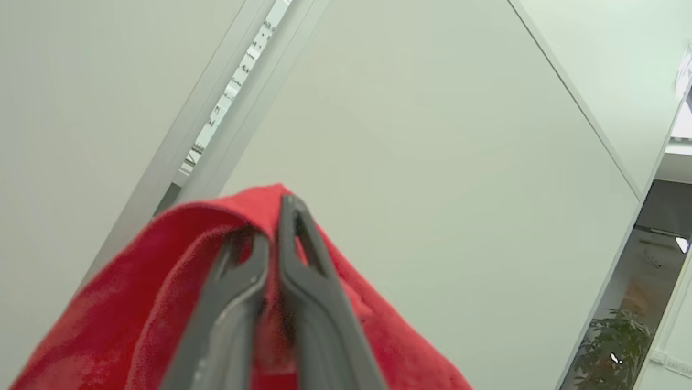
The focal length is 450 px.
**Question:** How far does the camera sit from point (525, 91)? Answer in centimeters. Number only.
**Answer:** 81.3

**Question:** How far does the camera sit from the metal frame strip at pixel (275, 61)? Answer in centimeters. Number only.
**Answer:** 50.5

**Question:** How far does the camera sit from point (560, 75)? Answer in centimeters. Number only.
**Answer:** 85.7

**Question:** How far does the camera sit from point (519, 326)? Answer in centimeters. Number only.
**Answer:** 92.9

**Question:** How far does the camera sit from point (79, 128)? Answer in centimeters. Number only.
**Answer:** 38.2

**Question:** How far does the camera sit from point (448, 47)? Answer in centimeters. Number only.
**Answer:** 68.1

